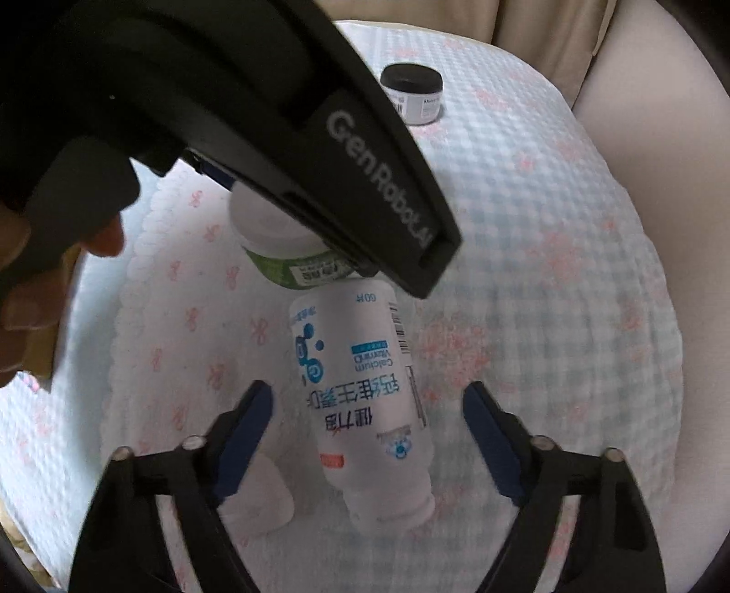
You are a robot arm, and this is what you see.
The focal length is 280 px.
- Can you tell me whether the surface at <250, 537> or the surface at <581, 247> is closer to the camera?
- the surface at <250, 537>
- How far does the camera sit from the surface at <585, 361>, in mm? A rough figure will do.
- 135 mm
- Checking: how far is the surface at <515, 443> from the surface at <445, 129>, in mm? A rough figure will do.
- 239 mm
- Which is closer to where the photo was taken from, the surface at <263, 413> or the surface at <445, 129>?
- the surface at <263, 413>
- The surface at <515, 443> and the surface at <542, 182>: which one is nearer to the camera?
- the surface at <515, 443>
